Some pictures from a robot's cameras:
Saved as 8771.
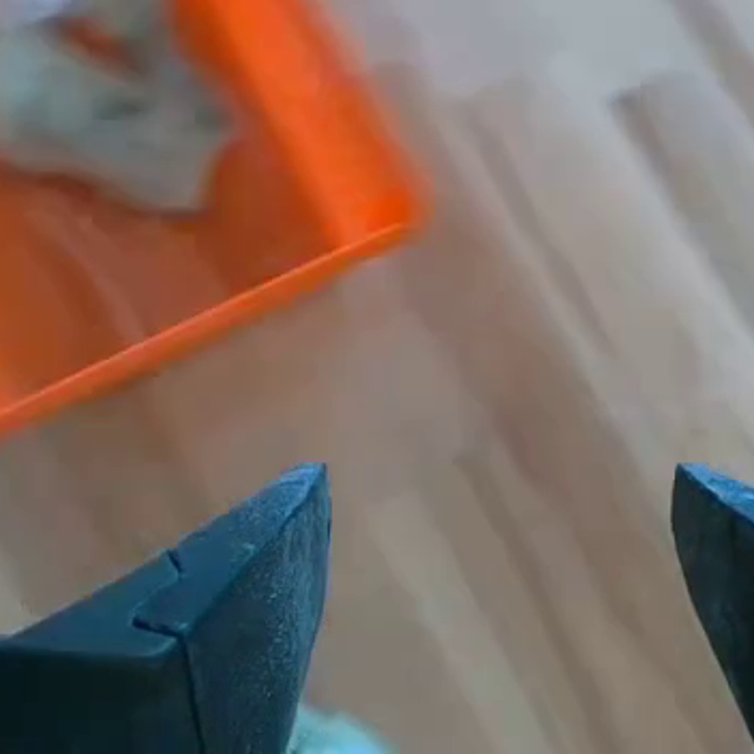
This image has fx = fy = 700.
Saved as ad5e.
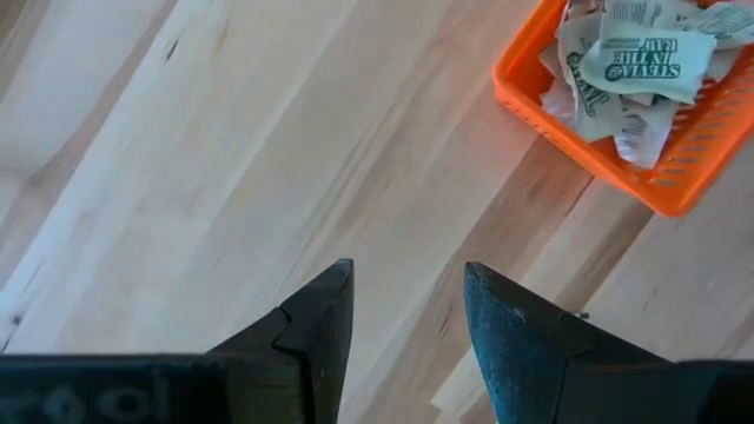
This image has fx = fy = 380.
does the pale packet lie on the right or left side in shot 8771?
left
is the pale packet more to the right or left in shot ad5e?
right
